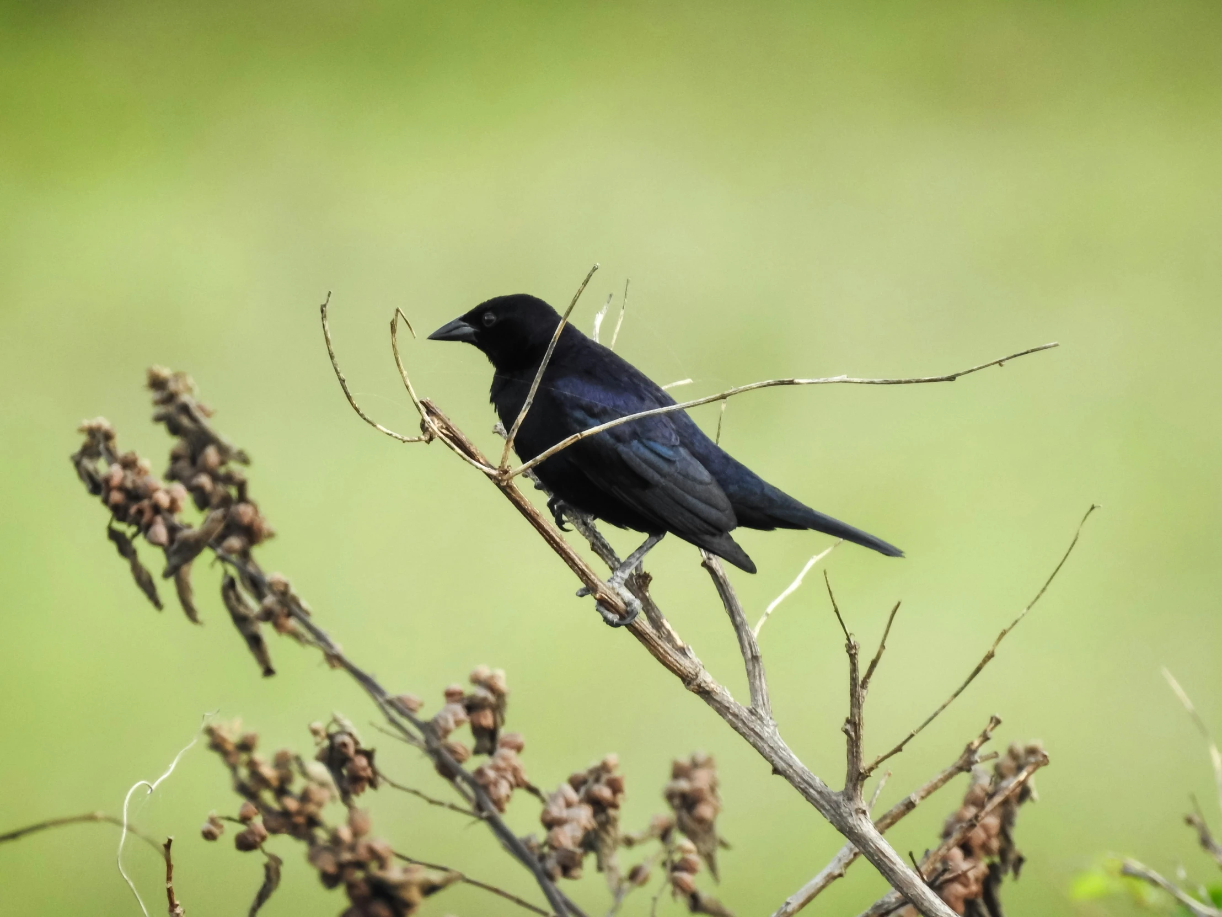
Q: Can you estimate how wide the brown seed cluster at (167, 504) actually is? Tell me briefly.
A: Looks like 56 mm.
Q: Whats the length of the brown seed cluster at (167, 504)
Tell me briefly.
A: Maybe 117 mm.
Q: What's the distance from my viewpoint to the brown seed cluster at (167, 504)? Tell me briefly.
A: It's about 585 mm away.
